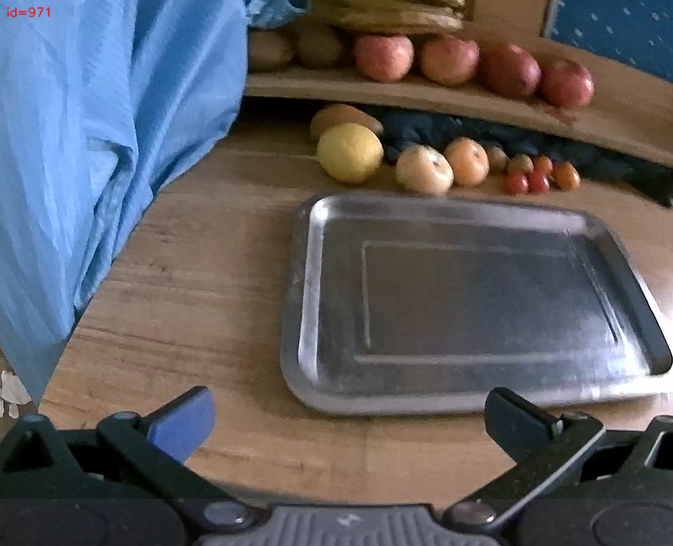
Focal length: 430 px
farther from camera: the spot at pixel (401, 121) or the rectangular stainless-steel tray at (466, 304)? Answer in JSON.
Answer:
{"result": "spot at pixel (401, 121)"}
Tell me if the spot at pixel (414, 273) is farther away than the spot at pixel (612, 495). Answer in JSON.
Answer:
{"result": true}
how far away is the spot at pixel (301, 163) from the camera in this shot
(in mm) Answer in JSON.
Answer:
{"result_mm": 426}
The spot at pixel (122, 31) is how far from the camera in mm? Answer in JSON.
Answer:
{"result_mm": 252}
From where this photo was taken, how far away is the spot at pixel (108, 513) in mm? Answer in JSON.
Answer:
{"result_mm": 53}
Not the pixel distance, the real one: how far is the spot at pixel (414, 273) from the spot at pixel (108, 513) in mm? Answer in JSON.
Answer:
{"result_mm": 288}
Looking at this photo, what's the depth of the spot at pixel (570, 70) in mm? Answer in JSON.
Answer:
{"result_mm": 390}
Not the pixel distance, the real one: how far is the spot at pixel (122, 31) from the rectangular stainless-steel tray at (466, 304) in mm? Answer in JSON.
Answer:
{"result_mm": 337}
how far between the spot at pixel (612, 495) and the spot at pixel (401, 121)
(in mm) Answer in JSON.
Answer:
{"result_mm": 420}
